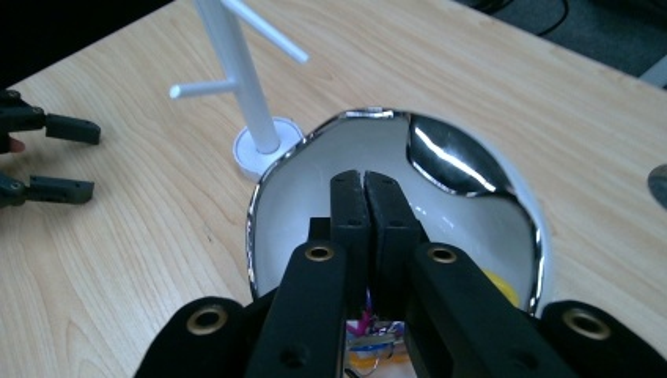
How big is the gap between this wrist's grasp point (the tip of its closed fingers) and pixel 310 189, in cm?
7.9

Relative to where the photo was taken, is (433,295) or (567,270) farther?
(567,270)

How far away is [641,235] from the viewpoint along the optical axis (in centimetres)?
22.1

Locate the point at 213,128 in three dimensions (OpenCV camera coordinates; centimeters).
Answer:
(-11.1, -5.6, 31.7)

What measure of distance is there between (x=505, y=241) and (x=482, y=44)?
0.273 m

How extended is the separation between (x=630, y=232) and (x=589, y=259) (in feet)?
0.118

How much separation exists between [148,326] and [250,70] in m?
0.182

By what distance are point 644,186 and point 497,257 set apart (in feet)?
0.626

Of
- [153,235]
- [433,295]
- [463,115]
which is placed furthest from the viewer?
[463,115]

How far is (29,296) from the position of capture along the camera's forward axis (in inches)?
9.80

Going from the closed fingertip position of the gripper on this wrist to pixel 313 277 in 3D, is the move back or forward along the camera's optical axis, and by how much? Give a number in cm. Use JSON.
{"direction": "back", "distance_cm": 4.7}

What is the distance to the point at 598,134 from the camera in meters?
0.265

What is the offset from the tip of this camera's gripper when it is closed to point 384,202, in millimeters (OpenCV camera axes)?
(5, -3, -21)

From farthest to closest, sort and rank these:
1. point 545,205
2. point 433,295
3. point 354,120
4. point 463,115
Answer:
point 463,115
point 545,205
point 354,120
point 433,295

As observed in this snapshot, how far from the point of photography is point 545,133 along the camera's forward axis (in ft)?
0.890

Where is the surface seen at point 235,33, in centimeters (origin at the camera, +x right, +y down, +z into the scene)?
(-5.5, -8.7, 19.1)

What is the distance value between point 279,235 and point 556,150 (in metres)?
0.224

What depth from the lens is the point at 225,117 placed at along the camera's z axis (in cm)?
32.2

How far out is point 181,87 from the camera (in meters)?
0.179

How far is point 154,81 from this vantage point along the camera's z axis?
36.3cm

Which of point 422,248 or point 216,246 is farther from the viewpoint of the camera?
point 216,246

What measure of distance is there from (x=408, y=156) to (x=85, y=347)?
24.4cm

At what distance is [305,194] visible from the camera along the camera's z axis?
18.8cm

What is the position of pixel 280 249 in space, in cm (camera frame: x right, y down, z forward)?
(-2.7, 3.2, 17.8)

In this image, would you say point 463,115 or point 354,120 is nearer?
point 354,120

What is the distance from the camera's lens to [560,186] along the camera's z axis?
0.806 feet

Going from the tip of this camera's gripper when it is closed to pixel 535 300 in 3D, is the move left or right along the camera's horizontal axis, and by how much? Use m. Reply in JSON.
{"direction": "right", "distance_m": 0.056}
